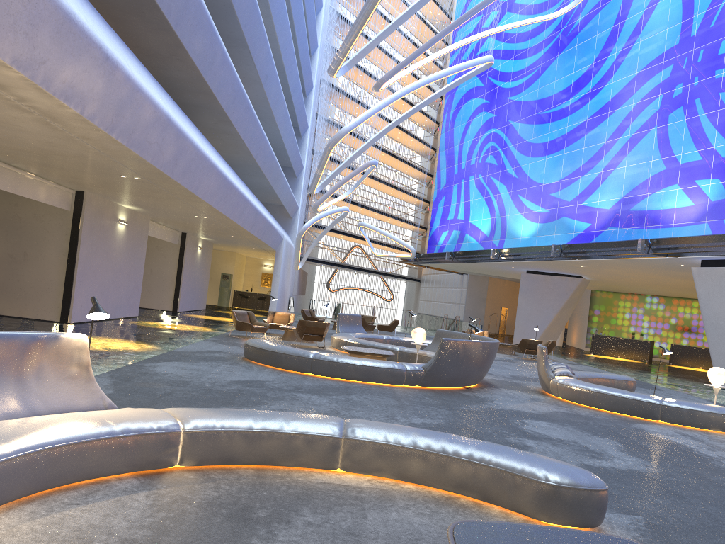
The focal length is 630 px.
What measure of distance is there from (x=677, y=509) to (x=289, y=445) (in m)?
3.51

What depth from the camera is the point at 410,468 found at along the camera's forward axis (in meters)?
5.29

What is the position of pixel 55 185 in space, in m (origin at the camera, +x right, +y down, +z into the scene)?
(-7.37, -2.60, 15.06)

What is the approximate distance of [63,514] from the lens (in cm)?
388

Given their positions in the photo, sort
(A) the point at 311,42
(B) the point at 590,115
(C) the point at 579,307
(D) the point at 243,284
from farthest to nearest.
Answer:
(D) the point at 243,284, (C) the point at 579,307, (A) the point at 311,42, (B) the point at 590,115

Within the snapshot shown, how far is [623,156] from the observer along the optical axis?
2556 centimetres

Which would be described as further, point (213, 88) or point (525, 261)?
point (525, 261)

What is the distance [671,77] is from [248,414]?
23905 mm

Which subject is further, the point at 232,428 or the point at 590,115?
the point at 590,115

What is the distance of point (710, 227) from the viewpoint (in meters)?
21.2

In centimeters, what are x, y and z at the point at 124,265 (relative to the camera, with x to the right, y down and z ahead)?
(-745, -86, 1968)

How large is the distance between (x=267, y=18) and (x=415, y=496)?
2291 cm

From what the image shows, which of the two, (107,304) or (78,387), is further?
(107,304)

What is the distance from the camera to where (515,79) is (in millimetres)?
34219

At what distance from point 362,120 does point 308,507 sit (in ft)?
70.8

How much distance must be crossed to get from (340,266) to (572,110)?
2407 cm

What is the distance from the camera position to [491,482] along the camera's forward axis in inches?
195

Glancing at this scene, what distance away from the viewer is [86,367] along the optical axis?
508 centimetres

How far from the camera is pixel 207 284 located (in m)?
32.0

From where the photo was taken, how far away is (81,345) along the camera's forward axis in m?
5.06

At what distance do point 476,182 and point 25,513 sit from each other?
35.2 m

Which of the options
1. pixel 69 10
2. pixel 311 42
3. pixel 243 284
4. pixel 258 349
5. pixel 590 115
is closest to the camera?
pixel 69 10

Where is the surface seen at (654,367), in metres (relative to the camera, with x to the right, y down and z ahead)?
(13.19, 3.33, 28.34)
